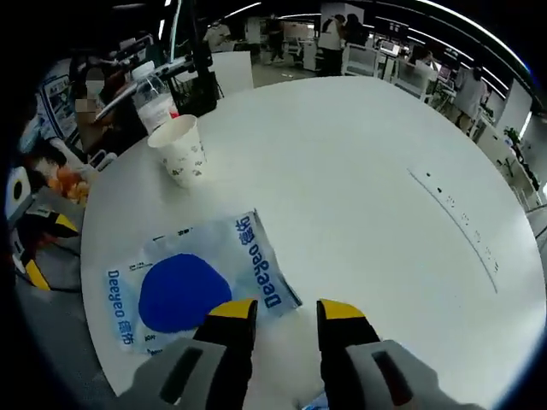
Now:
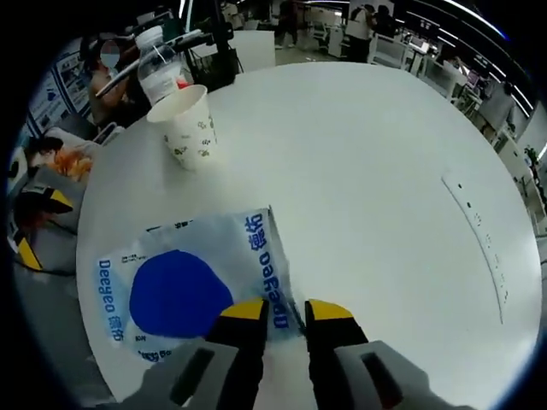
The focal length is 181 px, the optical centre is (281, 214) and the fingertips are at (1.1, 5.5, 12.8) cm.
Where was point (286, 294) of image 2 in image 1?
[273, 275]
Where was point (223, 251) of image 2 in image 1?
[219, 249]
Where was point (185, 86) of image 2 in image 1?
[176, 116]
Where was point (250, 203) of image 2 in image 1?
[240, 208]
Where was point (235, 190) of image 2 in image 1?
[225, 201]
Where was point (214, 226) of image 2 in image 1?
[210, 230]
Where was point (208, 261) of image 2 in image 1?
[207, 260]
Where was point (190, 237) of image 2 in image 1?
[190, 241]
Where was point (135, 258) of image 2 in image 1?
[142, 265]
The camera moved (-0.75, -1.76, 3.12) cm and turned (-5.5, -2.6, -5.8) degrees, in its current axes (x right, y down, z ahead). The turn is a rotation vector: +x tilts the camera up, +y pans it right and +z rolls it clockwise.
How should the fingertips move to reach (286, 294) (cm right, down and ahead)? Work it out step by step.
Same point in image 1: (273, 275)
Lens distortion: small
Corrected for the turn = (273, 275) rotated by (5.5, 2.6, 5.8) degrees = (276, 255)
Disparity in y = 255 − 294 = -39 px
Pixels from centre = 255 − 214 = 41 px
Depth = (focal length × move down − pixels from centre × move ahead) / disparity = (181 × (-1.76) − 41 × 3.12) / (-39) = (-318.56 − 127.92) / (-39) = -446.48 / (-39) = 11.4 cm
Right of the camera ≈ 0.3 cm
Down from the camera ≈ 5.4 cm
Offset = (right, down, depth) − fingertips = (0.3, 5.4, 11.4) − (1.1, 5.5, 12.8) = (-0.8, -0.1, -1.4) cm
Is that point where the fingertips would close? yes
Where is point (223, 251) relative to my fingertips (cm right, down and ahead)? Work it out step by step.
Same point in image 1: (219, 249)
Lens distortion: small
Corrected for the turn = (219, 249) rotated by (5.5, 2.6, 5.8) degrees = (226, 225)
Disparity in y = 225 − 251 = -26 px
Pixels from centre = 225 − 214 = 11 px
Depth = (focal length × move down − pixels from centre × move ahead) / disparity = (181 × (-1.76) − 11 × 3.12) / (-26) = (-318.56 − 34.32) / (-26) = -352.88 / (-26) = 13.6 cm
Right of the camera ≈ -4.6 cm
Down from the camera ≈ 2.9 cm
Offset = (right, down, depth) − fingertips = (-4.6, 2.9, 13.6) − (1.1, 5.5, 12.8) = (-5.7, -2.6, 0.8) cm
Is that point where the fingertips would close? no
